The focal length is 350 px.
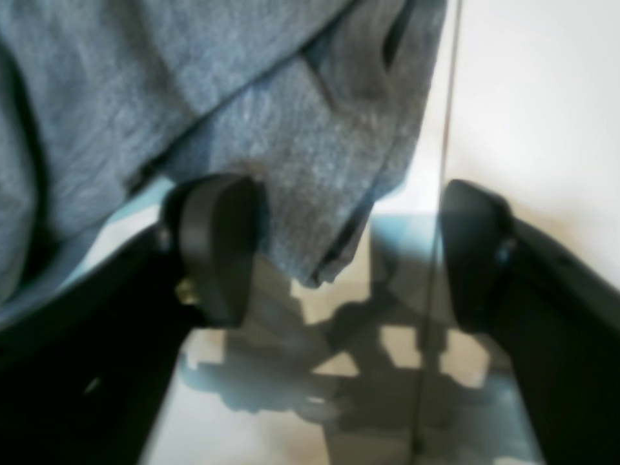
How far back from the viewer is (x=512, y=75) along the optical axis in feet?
0.35

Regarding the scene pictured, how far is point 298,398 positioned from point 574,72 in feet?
0.51

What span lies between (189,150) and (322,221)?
0.157 feet

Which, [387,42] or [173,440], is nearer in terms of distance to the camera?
[387,42]

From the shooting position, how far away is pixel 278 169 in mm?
109

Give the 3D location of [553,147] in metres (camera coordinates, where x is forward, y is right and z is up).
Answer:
(0.106, 0.078, 0.027)

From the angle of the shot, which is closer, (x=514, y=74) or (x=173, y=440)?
(x=514, y=74)

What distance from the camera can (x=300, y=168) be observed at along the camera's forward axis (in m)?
0.11

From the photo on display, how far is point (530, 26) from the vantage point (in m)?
0.10

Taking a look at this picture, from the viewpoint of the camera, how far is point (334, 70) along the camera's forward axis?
10.1 centimetres

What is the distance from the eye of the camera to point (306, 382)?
0.485 ft

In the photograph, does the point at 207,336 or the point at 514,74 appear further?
the point at 207,336

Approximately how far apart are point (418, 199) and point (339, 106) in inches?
1.64

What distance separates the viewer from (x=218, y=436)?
16.5 cm

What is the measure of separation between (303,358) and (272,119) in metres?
0.09

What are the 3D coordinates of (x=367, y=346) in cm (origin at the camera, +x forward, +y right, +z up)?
(13.8, 2.3, -4.5)

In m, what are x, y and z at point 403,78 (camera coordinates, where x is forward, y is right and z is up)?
(0.101, 0.027, 0.045)

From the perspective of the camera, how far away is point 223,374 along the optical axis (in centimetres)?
15.8

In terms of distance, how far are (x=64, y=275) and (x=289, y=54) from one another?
0.356 feet

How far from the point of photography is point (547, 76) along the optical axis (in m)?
0.10

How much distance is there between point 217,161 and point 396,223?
6.3 centimetres
